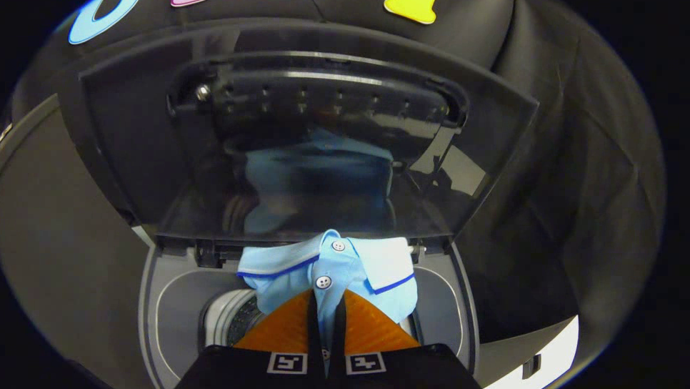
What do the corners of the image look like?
Dark and rounded off
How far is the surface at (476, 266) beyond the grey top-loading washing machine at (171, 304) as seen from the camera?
about 546 mm
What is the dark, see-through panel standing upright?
It is the open lid of a washing machine.
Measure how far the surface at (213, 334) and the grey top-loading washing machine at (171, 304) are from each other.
about 82 mm
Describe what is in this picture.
A gripper with orange fingers is at a light blue buttoned garment over the opening of a grey top-loading washing machine with its dark see-through lid raised.
